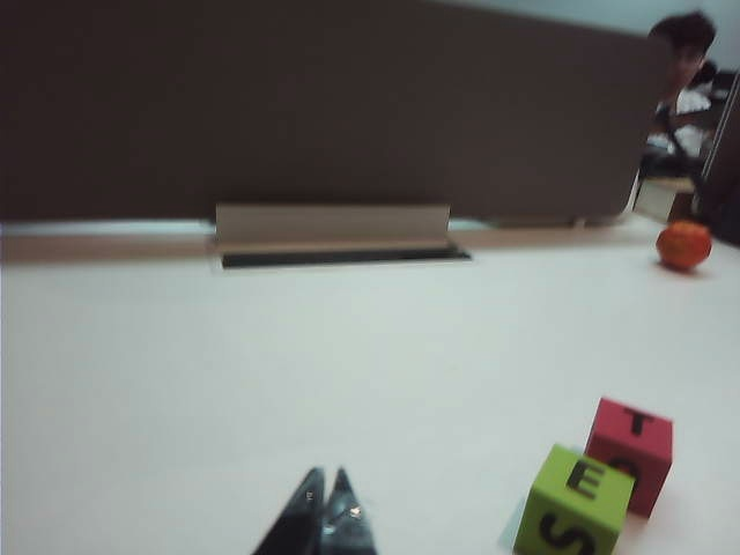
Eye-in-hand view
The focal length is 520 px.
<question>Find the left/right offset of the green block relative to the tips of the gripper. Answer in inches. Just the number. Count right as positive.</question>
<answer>+4.9</answer>
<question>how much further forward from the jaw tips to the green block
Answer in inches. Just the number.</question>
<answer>5.6</answer>
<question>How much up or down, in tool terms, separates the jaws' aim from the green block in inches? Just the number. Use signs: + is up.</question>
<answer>-7.1</answer>
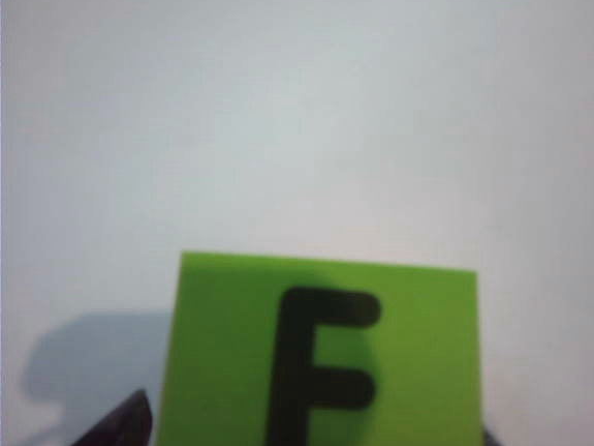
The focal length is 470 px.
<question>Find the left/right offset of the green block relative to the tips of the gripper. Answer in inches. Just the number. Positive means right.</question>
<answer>-0.4</answer>
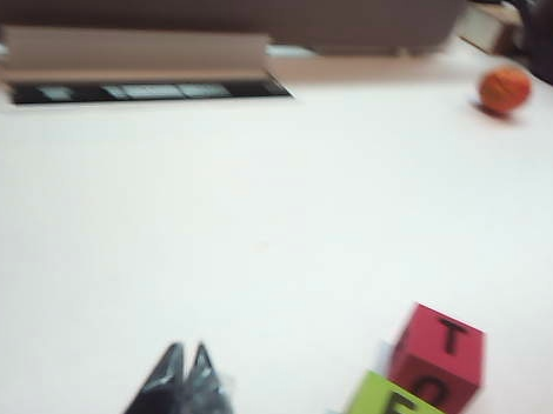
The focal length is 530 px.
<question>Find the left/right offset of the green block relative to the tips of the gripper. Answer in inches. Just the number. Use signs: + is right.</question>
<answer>+3.6</answer>
